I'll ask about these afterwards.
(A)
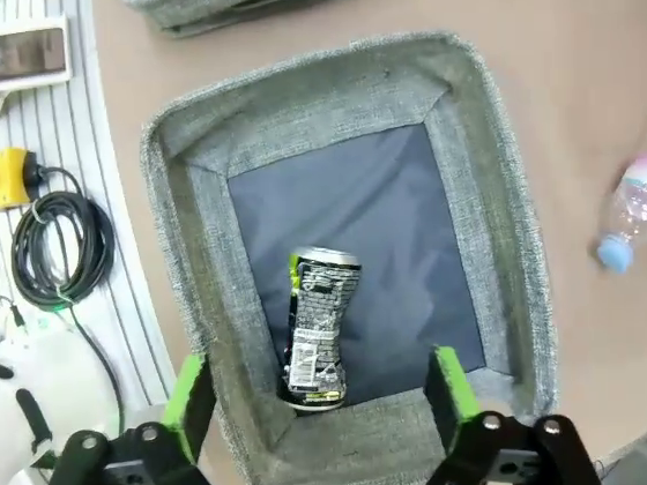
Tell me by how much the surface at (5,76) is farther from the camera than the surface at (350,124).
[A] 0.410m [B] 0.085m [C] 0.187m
[B] 0.085m
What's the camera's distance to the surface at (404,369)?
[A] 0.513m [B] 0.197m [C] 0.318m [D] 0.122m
[C] 0.318m
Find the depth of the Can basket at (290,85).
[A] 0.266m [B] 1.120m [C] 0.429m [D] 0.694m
[A] 0.266m
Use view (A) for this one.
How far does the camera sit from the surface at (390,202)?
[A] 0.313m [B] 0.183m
[A] 0.313m
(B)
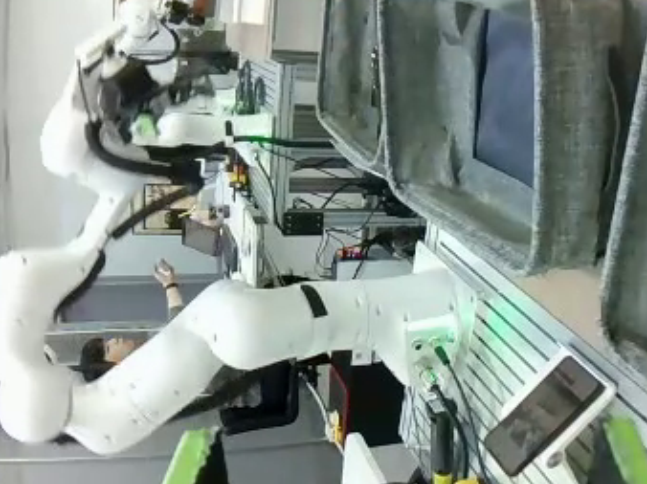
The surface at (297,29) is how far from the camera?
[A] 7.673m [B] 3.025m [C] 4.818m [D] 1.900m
[B] 3.025m
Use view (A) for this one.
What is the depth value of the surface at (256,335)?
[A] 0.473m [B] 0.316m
[B] 0.316m
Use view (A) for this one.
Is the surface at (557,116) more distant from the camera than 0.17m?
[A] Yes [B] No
[A] Yes
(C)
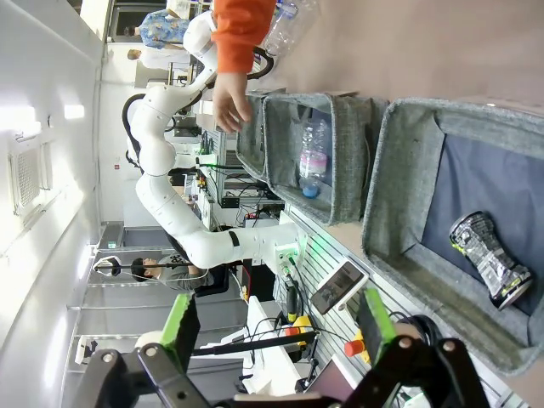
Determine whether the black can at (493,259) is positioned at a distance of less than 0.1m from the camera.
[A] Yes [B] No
[B] No
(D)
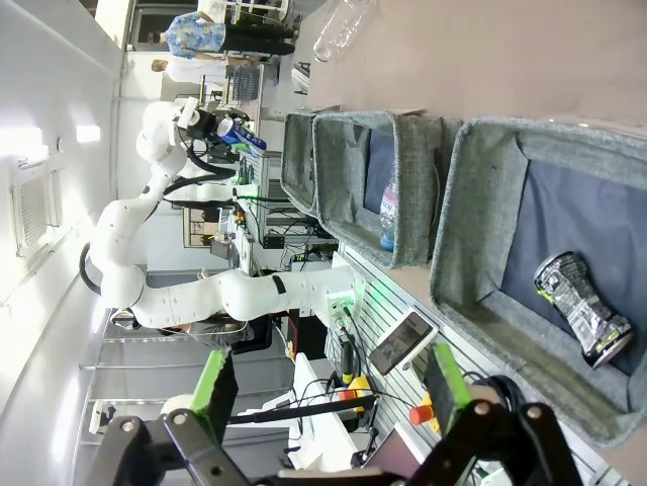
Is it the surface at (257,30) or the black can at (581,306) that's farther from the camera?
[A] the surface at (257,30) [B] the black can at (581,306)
[A] the surface at (257,30)
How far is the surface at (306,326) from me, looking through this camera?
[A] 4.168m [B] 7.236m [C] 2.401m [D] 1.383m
[C] 2.401m
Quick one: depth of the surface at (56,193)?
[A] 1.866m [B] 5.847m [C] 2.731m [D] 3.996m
[C] 2.731m
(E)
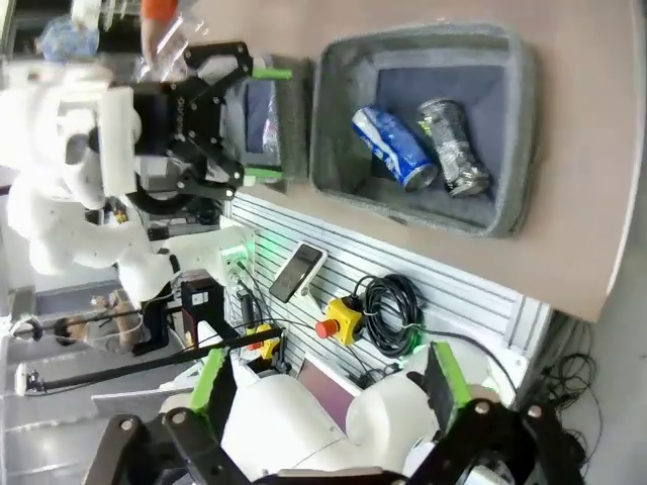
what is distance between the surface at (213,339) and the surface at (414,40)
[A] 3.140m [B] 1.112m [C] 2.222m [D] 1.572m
[B] 1.112m
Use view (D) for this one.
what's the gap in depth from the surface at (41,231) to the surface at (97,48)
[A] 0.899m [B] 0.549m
[A] 0.899m
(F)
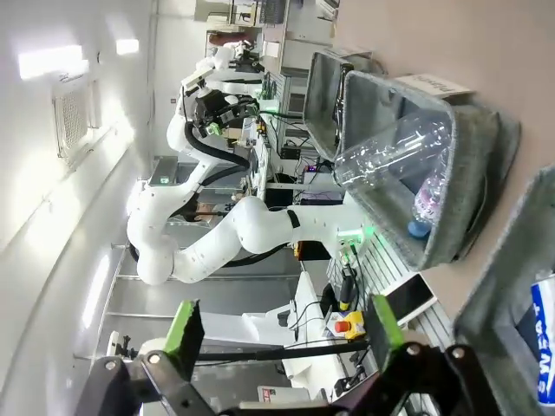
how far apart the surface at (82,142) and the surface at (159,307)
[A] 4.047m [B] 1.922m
[B] 1.922m
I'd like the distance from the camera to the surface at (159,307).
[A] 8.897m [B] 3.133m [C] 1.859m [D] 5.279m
[B] 3.133m
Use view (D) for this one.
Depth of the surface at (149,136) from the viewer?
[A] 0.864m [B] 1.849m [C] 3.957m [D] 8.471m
[A] 0.864m
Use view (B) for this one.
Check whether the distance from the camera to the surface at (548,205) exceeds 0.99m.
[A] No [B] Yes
[A] No
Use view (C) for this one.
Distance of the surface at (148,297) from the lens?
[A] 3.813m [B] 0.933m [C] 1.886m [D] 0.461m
[A] 3.813m
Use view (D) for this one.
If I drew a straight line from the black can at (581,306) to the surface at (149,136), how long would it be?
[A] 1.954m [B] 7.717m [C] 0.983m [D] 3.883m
[C] 0.983m
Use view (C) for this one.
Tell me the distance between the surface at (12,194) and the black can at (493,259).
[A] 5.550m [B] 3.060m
[B] 3.060m
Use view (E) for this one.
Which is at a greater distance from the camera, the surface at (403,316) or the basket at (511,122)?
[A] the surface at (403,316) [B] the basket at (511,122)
[A] the surface at (403,316)
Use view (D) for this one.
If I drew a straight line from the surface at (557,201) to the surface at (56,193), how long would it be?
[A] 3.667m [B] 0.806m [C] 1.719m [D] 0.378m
[A] 3.667m
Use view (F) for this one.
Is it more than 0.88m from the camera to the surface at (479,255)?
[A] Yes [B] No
[B] No
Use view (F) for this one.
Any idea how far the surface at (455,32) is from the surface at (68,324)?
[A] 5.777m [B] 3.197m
[B] 3.197m
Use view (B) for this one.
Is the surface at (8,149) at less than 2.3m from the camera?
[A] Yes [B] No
[B] No
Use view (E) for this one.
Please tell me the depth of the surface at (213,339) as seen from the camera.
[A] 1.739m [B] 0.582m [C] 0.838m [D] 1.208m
[D] 1.208m
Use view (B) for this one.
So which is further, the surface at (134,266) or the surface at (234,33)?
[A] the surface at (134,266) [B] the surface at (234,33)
[A] the surface at (134,266)
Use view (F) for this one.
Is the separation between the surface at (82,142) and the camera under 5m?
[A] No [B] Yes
[B] Yes
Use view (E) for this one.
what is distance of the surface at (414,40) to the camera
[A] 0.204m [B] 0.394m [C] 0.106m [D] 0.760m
[B] 0.394m
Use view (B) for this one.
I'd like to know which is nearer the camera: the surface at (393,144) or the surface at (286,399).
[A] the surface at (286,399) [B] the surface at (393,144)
[B] the surface at (393,144)
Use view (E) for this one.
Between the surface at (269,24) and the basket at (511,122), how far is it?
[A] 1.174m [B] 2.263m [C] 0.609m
[C] 0.609m
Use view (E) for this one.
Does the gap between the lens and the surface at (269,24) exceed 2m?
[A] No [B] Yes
[A] No
